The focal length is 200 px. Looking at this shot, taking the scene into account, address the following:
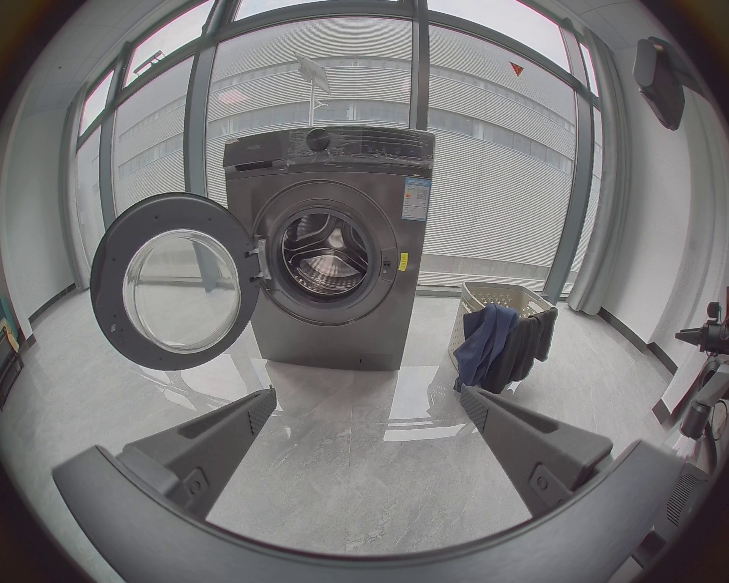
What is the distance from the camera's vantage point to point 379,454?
488 mm

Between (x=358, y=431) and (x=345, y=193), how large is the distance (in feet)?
2.356

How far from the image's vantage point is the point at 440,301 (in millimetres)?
1372

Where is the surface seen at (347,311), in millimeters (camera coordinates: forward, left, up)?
(652, 53, -70)

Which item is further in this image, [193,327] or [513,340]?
[513,340]

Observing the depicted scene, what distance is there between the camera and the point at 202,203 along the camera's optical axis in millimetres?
363

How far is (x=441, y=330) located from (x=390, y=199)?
83.0 cm

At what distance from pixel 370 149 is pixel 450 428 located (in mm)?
879

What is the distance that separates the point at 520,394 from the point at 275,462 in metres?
0.961

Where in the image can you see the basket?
(497, 301)

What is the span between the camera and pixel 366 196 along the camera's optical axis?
0.486 m

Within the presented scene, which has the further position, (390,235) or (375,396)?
(375,396)

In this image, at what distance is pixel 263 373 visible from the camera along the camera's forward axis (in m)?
0.735

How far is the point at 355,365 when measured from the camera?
768 millimetres

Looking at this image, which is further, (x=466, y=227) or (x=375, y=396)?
(x=466, y=227)

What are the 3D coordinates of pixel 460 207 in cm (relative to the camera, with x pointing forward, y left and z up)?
(121.7, -67.0, 57.6)

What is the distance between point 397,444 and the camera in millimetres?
518

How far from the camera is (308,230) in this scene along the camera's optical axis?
81.8 centimetres
